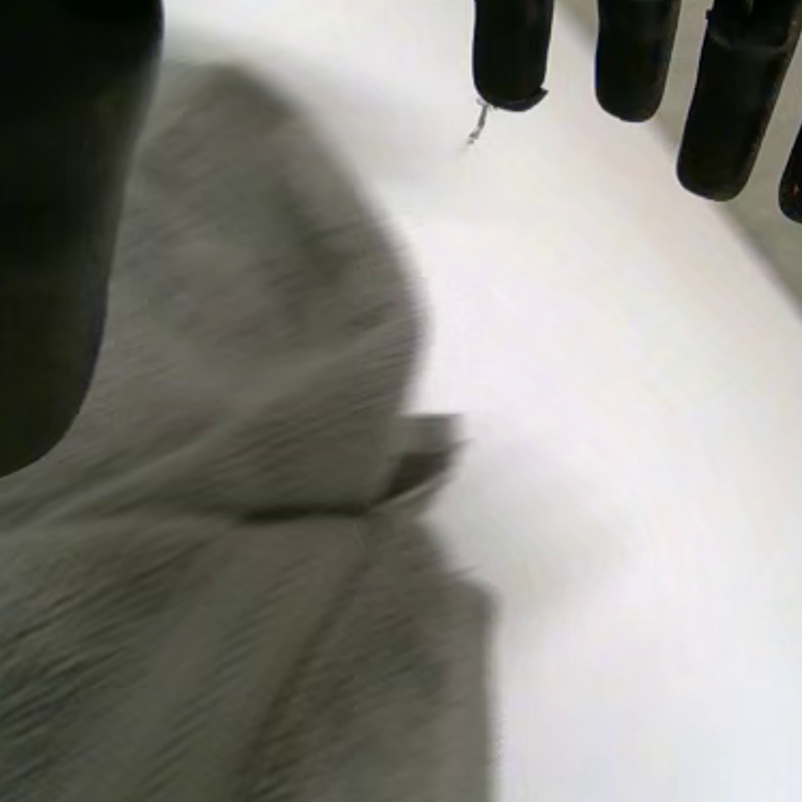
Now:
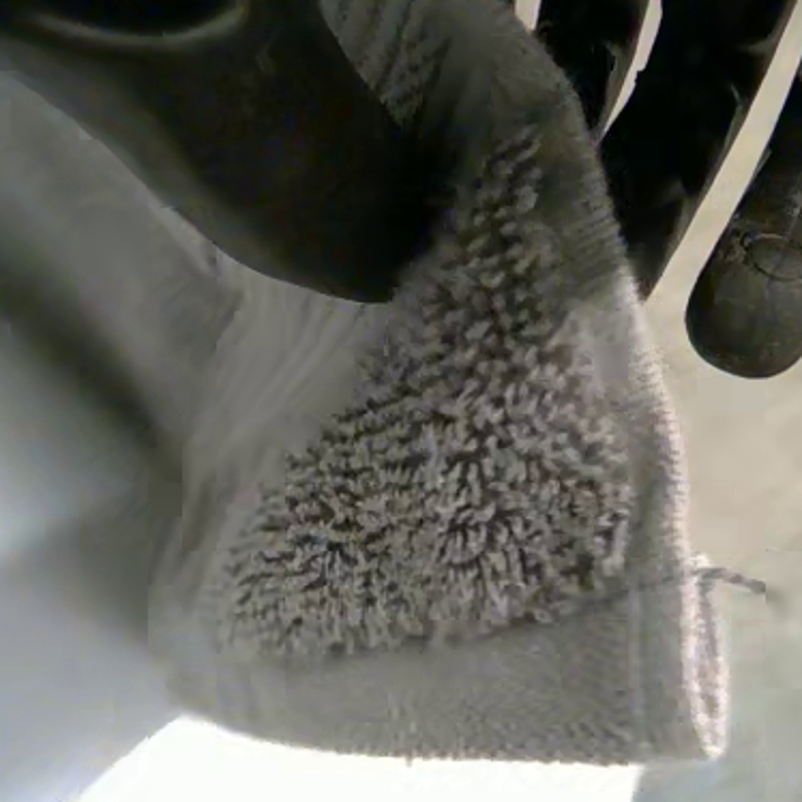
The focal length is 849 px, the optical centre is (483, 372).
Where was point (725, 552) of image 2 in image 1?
out of view
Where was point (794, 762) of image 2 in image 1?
out of view
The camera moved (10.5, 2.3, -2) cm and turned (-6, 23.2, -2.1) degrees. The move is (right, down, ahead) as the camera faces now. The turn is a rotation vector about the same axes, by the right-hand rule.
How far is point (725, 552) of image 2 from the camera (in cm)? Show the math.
Match in image 1: out of view, so can't triangulate
Depth ≈ 74.3 cm
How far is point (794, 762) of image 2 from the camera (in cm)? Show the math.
Match in image 1: out of view, so can't triangulate
Depth ≈ 75.9 cm
